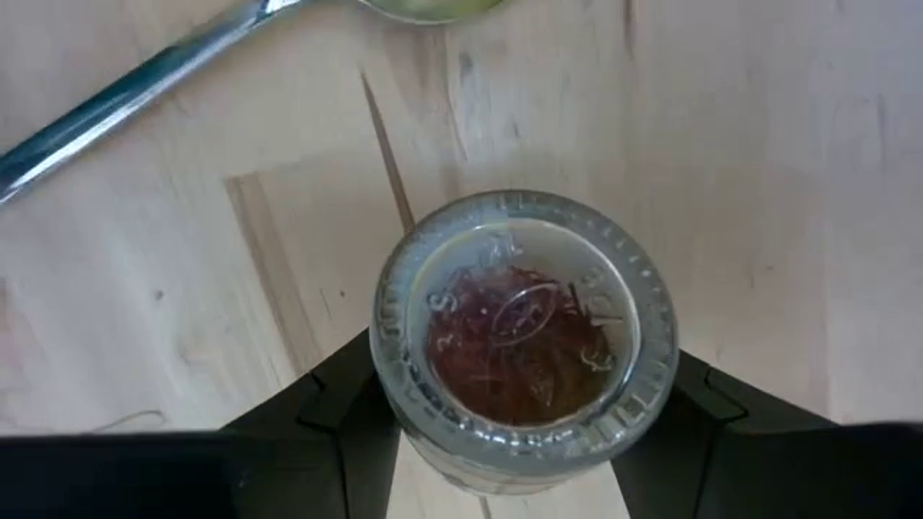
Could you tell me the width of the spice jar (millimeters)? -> Close to 43 millimetres.
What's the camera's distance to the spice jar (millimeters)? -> Close to 70 millimetres.
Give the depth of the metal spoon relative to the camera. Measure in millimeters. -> About 119 millimetres from the camera.
